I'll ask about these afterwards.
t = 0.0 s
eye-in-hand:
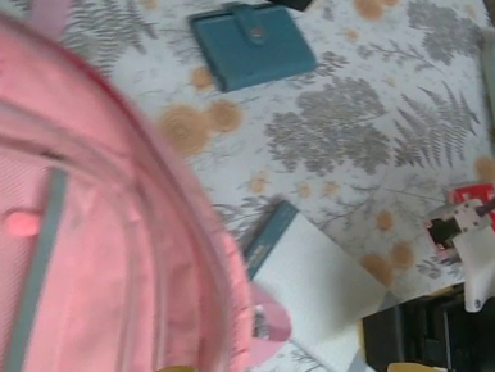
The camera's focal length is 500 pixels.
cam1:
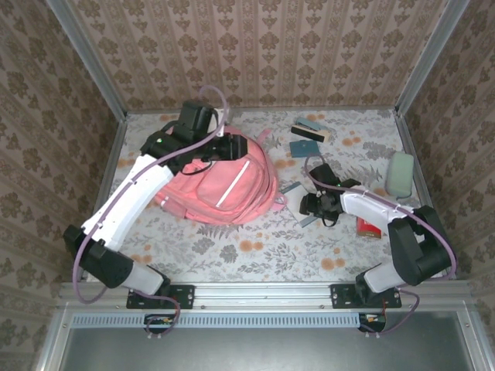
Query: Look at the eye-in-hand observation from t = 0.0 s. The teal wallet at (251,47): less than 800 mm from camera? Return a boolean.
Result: True
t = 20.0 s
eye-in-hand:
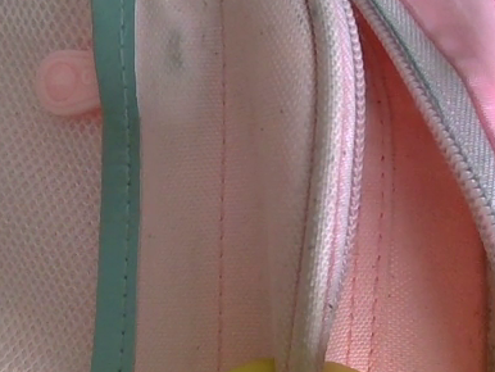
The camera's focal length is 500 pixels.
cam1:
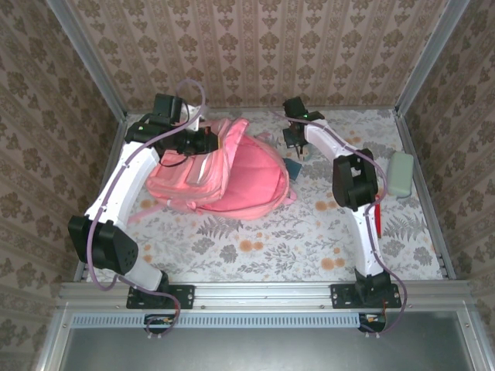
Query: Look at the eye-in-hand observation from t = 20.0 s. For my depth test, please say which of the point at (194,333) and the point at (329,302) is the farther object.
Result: The point at (194,333).
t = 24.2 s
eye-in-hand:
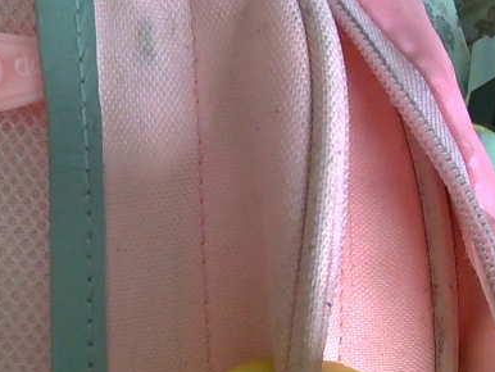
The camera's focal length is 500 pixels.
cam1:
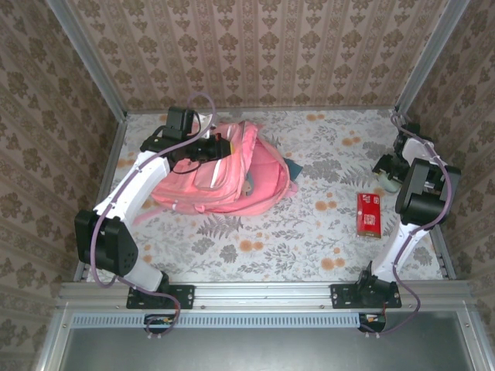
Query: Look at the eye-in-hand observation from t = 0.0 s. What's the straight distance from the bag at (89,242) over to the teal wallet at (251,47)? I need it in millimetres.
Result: 244 mm.
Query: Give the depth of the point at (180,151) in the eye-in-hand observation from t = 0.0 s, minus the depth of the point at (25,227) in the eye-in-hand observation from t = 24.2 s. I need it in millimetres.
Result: 306 mm.
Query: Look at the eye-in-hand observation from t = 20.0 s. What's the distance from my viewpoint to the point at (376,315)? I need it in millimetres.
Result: 101 mm.
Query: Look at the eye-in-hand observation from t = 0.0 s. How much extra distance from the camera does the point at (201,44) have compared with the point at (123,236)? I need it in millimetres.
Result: 124 mm.
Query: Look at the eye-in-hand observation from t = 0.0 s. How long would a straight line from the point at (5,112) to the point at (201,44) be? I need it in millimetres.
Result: 187 mm.
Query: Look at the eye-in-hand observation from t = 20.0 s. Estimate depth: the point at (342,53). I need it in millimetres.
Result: 82 mm.
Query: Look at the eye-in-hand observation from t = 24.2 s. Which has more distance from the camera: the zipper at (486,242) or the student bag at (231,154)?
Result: The student bag.
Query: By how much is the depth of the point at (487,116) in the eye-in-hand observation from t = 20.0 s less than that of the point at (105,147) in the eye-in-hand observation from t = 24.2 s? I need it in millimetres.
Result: 27 mm.
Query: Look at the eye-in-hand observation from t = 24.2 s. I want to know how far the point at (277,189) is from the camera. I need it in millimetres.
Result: 90 mm.
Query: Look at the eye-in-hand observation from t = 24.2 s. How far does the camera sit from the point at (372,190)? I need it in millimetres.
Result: 116 mm.
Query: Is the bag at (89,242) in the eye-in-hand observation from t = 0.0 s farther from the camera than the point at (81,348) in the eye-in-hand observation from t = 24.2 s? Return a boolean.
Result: True
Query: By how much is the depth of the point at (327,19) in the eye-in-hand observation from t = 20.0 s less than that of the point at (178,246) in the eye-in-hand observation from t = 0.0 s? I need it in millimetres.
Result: 264 mm.
